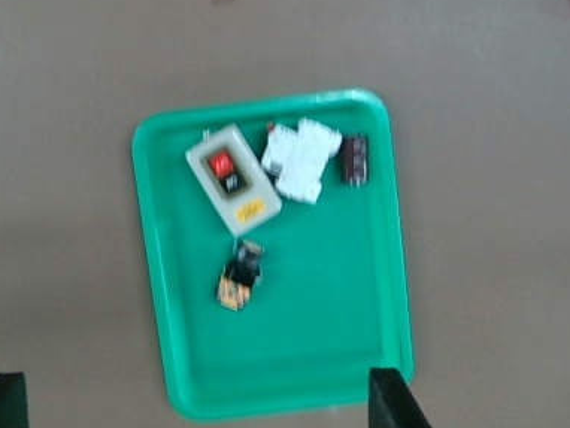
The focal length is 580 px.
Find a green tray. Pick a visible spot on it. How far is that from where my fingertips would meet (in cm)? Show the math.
Where the fingertips would meet: at (201, 381), depth ≈ 16.4 cm
Green tray: at (324, 319), depth ≈ 63.2 cm
Forward = object depth - fingertip depth = 63.2 - 16.4 = 46.8 cm
Right of the fingertips ≈ 10.5 cm
Down from the fingertips ≈ 10.9 cm
Straight-line distance = √(forward² + right² + down²) = √(46.8² + 10.5² + 10.9²) = 49.2 cm
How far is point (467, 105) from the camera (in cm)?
60.8
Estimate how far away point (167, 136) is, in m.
0.602
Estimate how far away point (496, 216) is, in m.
0.621
